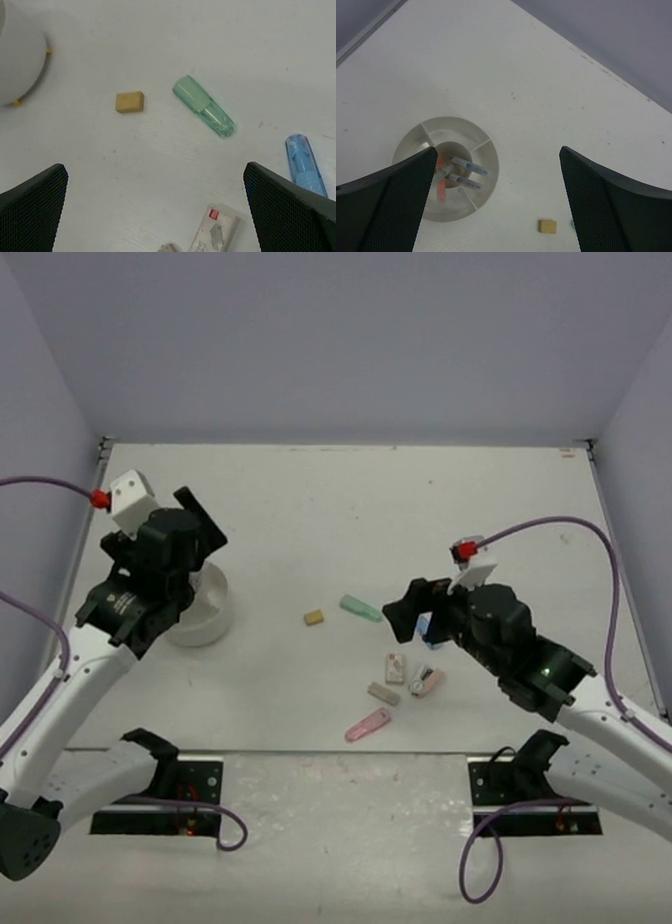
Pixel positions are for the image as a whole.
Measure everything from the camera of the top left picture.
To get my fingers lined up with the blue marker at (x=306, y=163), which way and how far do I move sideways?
Right 0.135 m.
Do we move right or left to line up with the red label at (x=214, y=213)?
Right.
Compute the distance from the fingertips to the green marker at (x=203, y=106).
0.207 m.
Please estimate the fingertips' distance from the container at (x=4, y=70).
0.330 m.
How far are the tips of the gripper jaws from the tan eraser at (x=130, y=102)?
0.242 m.
